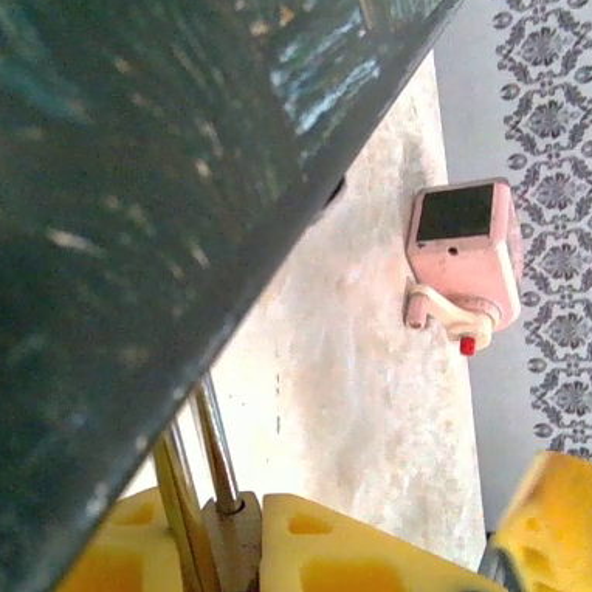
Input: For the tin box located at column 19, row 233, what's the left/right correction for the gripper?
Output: Left by 1.6 cm.
